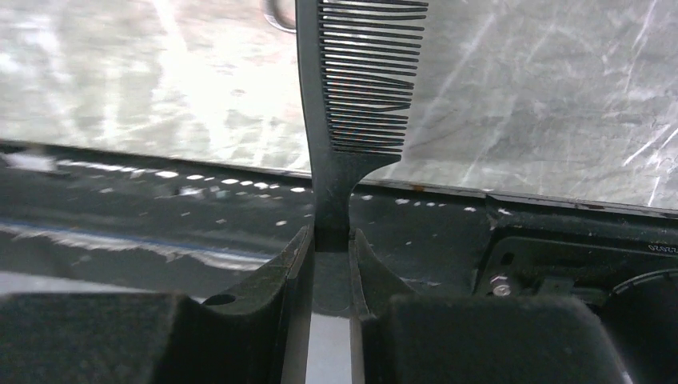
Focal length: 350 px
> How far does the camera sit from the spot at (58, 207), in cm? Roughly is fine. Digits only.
24
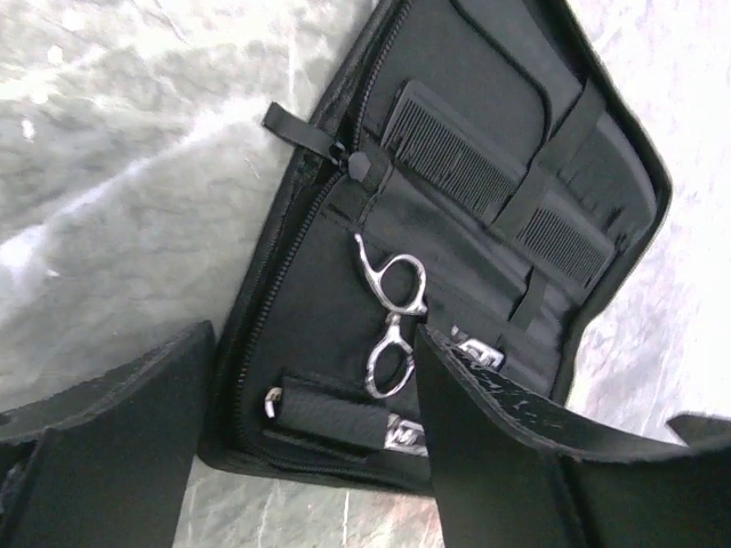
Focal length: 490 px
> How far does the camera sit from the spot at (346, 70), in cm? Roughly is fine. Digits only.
17
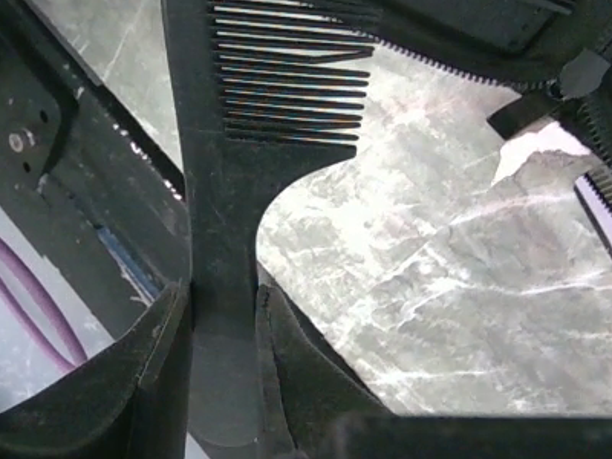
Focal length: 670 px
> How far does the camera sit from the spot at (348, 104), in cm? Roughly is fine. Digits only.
11
